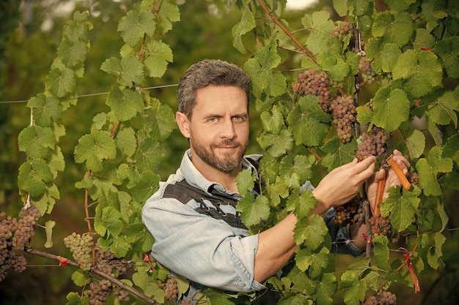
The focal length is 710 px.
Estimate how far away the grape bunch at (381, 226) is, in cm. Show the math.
Edge pixels: (370, 226), (391, 226)
Real span ≈ 6.7 cm
Span in pixels = 391 - 370 = 21 px
Distance = focal length · real span / span in pixels = 710 · 6.7 / 21 = 226.5 cm
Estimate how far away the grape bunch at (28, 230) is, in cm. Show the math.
Edge pixels: (32, 205), (17, 250)
Real span ≈ 17.4 cm
Span in pixels = √((32 - 17)² + (250 - 205)²) = 47 px
Distance = focal length · real span / span in pixels = 710 · 17.4 / 47 = 262.9 cm
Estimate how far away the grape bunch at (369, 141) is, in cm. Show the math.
Edge pixels: (382, 129), (359, 161)
Real span ≈ 12.2 cm
Span in pixels = √((382 - 359)² + (161 - 129)²) = 39 px
Distance = focal length · real span / span in pixels = 710 · 12.2 / 39 = 222.1 cm
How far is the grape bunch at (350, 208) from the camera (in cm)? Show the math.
Edge pixels: (333, 221), (362, 206)
Real span ≈ 10.4 cm
Span in pixels = √((362 - 333)² + (221 - 206)²) = 33 px
Distance = focal length · real span / span in pixels = 710 · 10.4 / 33 = 223.8 cm
